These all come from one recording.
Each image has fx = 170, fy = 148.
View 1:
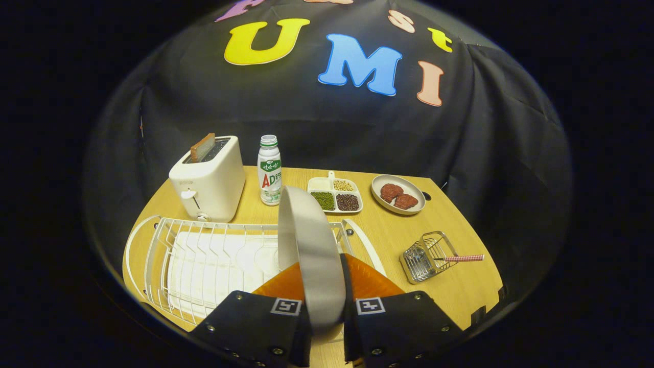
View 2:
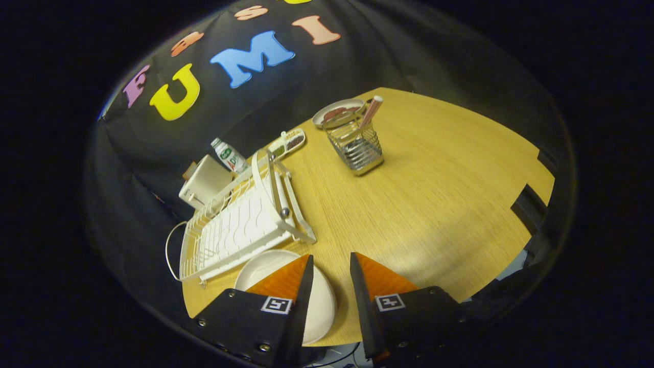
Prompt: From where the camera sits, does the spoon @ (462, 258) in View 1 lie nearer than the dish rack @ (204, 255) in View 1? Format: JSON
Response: {"estimate": true}

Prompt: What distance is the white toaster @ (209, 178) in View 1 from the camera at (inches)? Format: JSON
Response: {"estimate_in": 10}

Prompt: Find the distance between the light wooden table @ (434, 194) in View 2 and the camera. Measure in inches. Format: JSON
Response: {"estimate_in": 8}

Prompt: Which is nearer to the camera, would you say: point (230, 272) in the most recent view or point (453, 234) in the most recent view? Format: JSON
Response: {"estimate": "point (453, 234) in the most recent view"}

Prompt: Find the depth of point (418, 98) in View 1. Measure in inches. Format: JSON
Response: {"estimate_in": 24}

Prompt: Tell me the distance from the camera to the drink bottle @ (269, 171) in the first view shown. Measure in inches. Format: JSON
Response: {"estimate_in": 14}

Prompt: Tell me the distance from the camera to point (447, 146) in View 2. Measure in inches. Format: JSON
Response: {"estimate_in": 10}

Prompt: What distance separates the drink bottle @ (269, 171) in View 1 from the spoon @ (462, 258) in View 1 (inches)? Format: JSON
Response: {"estimate_in": 17}

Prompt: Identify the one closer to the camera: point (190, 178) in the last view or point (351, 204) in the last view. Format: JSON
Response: {"estimate": "point (351, 204) in the last view"}

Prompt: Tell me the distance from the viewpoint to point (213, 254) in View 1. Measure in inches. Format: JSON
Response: {"estimate_in": 10}

